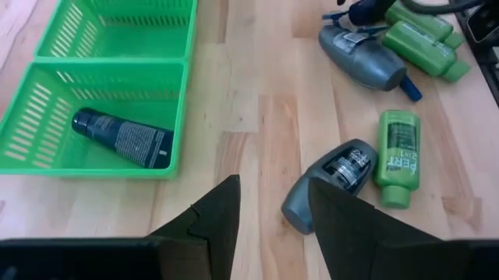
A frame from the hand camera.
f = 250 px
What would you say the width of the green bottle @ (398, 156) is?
3.6cm
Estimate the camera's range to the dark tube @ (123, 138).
23.4cm
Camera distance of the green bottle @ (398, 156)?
23.5cm
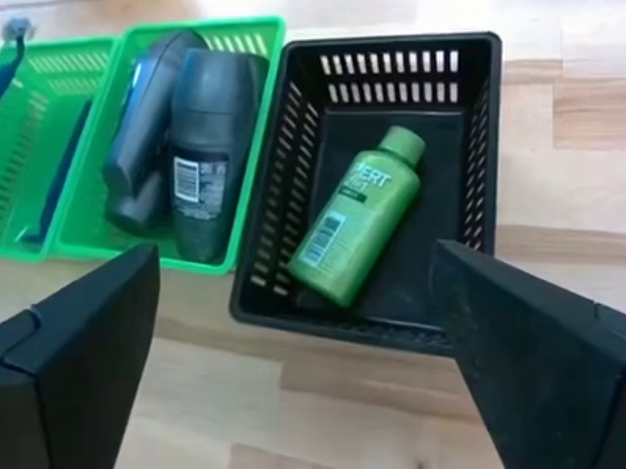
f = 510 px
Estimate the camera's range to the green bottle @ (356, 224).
26.1cm
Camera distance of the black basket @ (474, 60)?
25.8cm
